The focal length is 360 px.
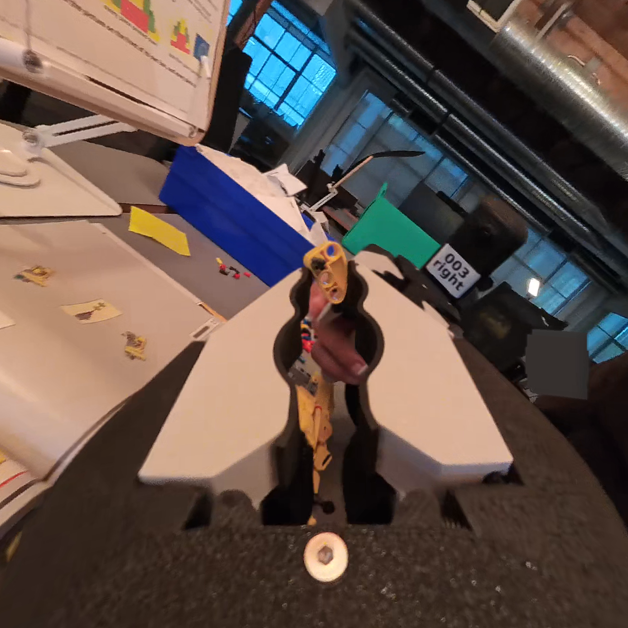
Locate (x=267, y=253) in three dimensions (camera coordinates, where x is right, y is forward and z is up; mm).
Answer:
(-71, 582, 96)

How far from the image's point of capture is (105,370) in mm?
230

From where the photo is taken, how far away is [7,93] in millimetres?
1890

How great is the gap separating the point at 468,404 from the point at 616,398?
432 millimetres

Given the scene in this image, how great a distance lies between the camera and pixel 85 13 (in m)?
0.275

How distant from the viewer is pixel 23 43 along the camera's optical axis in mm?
241

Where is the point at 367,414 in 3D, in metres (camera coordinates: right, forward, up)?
(0.012, 0.078, -0.021)

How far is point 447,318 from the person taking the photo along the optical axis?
268 mm

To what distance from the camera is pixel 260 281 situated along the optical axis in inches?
23.38

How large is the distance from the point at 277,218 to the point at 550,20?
391.9 centimetres

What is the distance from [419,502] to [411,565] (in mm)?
11

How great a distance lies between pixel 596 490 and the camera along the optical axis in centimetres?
6.0

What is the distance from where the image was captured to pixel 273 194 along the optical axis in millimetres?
687

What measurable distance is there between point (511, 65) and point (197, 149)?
12.177 feet

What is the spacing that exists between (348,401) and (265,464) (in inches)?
12.64

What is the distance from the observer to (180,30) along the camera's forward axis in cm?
37.4

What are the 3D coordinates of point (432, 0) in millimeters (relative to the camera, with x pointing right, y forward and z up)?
(1062, 3086, 2777)
